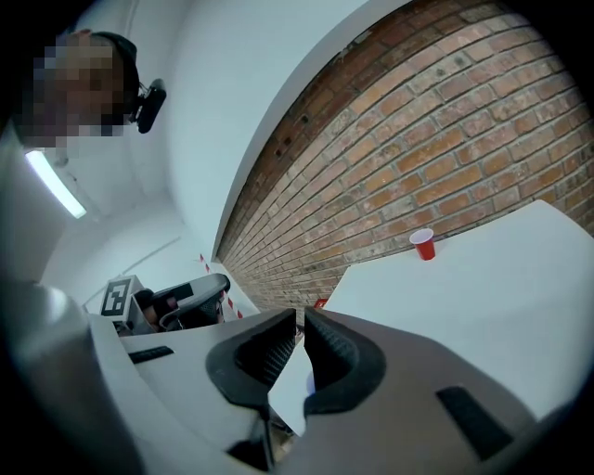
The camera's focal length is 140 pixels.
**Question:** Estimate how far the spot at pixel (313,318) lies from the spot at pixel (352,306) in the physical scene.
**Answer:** 40.5 cm

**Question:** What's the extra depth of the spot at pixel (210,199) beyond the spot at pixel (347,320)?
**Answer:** About 91.3 cm further away.

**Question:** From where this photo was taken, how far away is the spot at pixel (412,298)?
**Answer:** The spot at pixel (412,298) sits about 29.5 cm away.

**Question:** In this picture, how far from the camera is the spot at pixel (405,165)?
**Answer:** 36.0 cm, roughly.

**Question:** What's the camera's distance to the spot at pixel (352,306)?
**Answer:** Its depth is about 42.3 cm.

